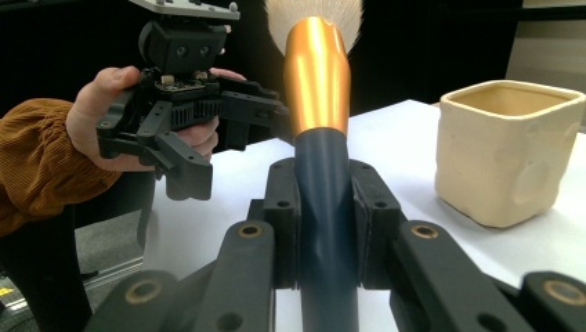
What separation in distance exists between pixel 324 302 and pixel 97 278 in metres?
1.565

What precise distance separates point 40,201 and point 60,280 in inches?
8.70

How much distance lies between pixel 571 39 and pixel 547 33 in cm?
8.8

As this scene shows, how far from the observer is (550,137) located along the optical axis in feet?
0.735

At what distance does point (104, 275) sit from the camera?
4.278 ft

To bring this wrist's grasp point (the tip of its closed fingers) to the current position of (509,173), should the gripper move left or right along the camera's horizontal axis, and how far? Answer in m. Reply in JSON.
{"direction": "right", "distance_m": 0.161}

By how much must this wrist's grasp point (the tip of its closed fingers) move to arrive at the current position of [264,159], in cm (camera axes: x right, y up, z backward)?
(-5.2, 1.5, -35.6)

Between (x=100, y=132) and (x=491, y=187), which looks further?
(x=491, y=187)

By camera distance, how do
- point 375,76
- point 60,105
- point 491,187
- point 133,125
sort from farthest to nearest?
point 375,76 > point 60,105 > point 491,187 > point 133,125

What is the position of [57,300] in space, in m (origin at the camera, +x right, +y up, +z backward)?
(-0.332, -0.191, -0.421)

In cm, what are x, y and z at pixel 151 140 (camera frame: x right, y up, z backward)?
(-7.5, 1.3, -16.0)

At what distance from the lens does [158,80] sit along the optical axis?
210mm

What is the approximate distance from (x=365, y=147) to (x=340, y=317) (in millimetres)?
399

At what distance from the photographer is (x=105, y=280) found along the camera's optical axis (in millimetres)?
1282

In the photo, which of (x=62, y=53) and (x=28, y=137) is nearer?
(x=28, y=137)

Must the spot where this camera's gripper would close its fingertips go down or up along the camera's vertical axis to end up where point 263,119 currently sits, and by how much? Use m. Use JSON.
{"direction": "up", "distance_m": 0.042}

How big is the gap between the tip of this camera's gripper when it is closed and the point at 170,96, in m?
0.137

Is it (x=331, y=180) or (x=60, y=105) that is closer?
(x=331, y=180)

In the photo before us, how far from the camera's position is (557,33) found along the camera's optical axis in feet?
3.905

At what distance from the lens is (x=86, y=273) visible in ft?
4.405

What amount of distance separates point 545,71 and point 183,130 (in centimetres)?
159.9

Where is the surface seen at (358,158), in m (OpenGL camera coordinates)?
(0.093, 0.010, -0.424)

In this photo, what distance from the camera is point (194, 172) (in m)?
0.145

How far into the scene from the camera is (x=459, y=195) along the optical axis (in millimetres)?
281

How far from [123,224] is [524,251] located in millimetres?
1821

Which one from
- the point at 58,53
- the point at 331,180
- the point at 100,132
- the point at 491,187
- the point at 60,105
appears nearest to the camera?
the point at 331,180

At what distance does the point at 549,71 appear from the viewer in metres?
1.249
